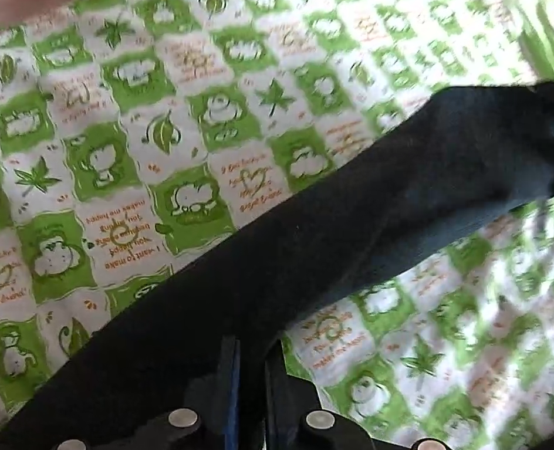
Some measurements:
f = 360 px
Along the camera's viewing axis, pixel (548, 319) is 20.6 centimetres out.
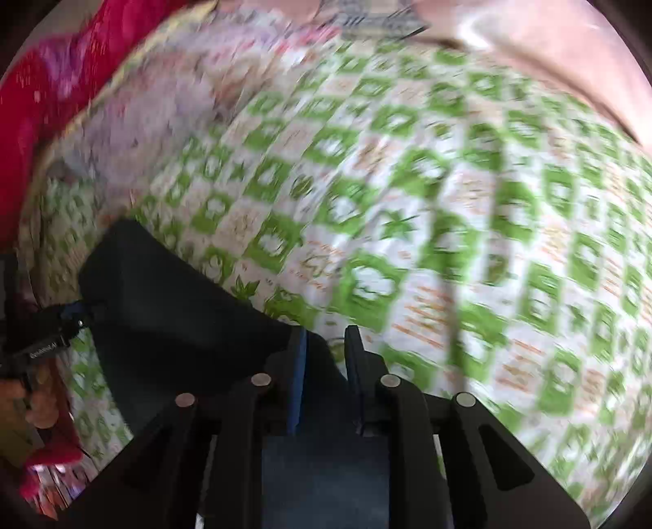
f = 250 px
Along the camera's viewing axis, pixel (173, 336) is 12.5 centimetres out.
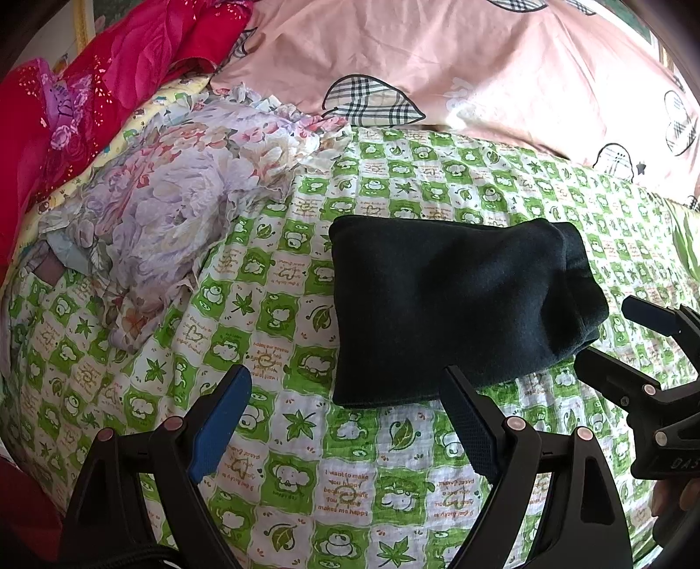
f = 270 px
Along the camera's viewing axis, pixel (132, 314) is 22.8 centimetres out.
